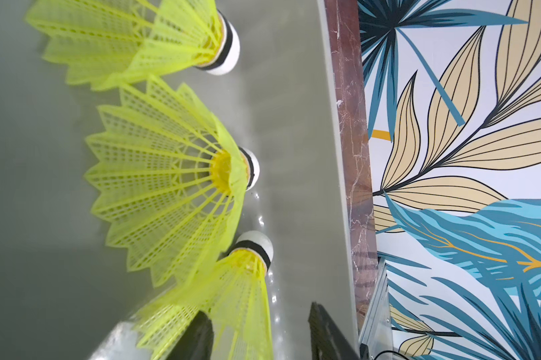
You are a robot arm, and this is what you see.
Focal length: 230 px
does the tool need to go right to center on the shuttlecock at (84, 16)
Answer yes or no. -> No
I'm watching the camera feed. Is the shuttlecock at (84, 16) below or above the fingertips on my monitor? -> Above
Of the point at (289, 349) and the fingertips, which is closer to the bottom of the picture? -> The point at (289, 349)
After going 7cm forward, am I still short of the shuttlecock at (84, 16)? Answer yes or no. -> No
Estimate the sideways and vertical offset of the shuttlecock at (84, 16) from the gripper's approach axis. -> Left by 6.4cm, up by 10.3cm
